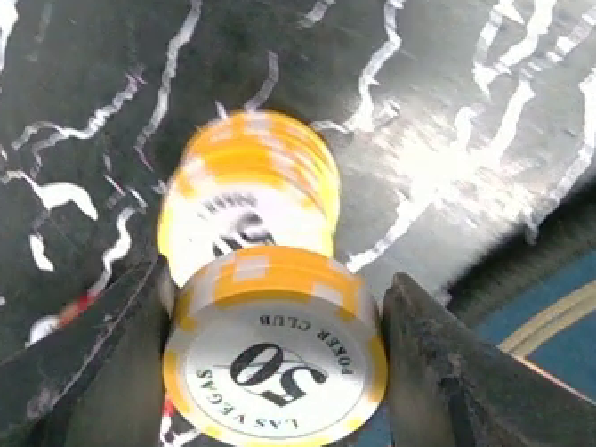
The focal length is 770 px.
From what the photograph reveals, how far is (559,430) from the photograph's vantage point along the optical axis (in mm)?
75

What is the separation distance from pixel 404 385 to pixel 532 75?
91 mm

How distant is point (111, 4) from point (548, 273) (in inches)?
4.97

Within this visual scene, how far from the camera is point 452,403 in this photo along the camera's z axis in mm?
86

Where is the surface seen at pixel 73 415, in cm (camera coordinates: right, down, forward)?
(-2.4, 2.1, 8.5)

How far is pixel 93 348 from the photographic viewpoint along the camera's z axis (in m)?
0.101

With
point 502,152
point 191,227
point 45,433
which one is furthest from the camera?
point 502,152

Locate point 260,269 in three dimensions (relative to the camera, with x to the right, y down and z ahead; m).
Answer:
(-0.006, 0.007, 0.128)

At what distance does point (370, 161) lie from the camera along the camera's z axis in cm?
19.0

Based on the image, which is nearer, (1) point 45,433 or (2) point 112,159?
(1) point 45,433

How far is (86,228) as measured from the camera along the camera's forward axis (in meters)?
0.204

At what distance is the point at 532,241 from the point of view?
200 millimetres

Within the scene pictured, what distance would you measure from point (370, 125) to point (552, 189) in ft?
0.161

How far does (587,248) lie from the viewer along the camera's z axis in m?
0.194

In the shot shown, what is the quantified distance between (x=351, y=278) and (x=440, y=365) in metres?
0.039

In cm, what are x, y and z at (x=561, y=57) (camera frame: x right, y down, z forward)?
(6.0, -3.8, 17.5)

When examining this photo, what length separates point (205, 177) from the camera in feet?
0.549

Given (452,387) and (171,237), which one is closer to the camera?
(452,387)

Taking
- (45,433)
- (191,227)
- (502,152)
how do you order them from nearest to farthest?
1. (45,433)
2. (191,227)
3. (502,152)

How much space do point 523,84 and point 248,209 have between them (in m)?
0.071

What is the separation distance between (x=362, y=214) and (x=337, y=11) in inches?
2.11

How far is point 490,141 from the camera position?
18.6 cm

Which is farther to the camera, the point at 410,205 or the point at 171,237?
the point at 410,205
